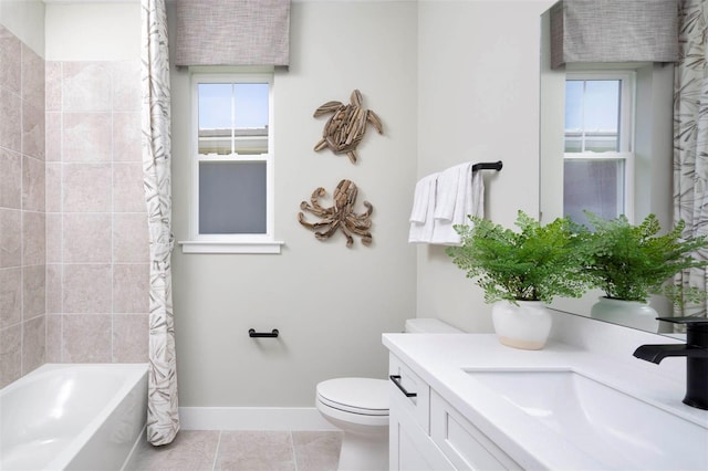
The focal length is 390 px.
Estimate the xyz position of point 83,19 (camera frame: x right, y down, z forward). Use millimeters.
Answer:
(-1647, -1317, 2395)

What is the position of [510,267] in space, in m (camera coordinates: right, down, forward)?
(0.43, 0.09, 1.08)

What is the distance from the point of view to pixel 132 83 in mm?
2418

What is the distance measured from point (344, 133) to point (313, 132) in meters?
0.20

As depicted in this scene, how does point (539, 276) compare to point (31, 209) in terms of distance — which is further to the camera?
point (31, 209)

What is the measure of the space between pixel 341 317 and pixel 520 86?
1634 millimetres

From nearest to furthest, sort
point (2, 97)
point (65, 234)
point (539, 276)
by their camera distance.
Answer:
point (539, 276)
point (2, 97)
point (65, 234)

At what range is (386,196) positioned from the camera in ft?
8.18

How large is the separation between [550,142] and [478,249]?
0.45 meters

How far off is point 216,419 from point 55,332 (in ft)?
3.62

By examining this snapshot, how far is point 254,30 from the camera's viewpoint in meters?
2.37

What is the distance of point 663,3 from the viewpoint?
0.91 metres

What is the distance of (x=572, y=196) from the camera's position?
1170 mm

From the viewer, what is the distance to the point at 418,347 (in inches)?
44.8

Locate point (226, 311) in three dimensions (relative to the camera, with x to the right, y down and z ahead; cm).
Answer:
(-79, 47, 244)

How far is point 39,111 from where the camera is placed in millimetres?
2303

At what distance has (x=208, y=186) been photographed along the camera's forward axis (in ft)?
8.32

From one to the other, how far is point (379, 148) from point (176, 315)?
5.35ft

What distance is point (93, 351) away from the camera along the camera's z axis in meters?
2.41

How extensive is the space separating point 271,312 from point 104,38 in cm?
197

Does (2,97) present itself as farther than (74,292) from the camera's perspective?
No

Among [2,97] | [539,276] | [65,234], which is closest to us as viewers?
[539,276]

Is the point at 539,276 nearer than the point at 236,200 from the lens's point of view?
Yes
